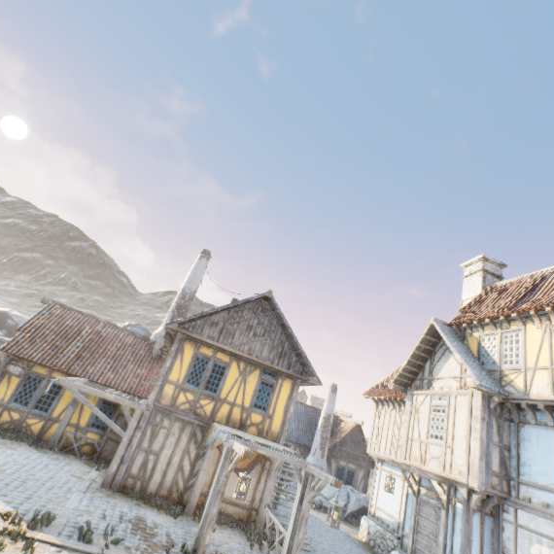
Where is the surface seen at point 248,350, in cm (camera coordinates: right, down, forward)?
(-129, 327, 1358)

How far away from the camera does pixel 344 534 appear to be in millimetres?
15783

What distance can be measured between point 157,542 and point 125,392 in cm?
703

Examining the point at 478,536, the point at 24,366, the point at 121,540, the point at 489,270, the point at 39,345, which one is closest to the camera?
the point at 121,540

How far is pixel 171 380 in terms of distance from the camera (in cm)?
1237

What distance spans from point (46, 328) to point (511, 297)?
20.6 meters

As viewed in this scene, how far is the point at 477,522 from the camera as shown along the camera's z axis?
10.0 meters

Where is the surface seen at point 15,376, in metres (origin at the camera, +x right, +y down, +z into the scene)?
(-11.01, 4.22, 12.67)

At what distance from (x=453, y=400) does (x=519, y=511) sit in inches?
136

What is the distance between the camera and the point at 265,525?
39.8 ft

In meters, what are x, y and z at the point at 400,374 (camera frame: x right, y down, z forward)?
(5.82, 4.66, 14.81)

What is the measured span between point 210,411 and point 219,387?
3.23 ft

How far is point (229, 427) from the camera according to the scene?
1220 centimetres

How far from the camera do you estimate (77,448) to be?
42.4 feet

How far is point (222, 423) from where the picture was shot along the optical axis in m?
12.6

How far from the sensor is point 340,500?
65.4 feet

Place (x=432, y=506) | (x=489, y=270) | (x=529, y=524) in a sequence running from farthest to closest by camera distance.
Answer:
(x=489, y=270) → (x=432, y=506) → (x=529, y=524)

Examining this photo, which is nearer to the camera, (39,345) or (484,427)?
(484,427)

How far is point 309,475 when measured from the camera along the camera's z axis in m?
9.75

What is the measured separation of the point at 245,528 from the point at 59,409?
9.26m

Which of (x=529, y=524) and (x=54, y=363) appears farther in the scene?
(x=54, y=363)

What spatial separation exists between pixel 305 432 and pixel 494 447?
55.3 feet

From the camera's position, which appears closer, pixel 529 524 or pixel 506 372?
pixel 529 524
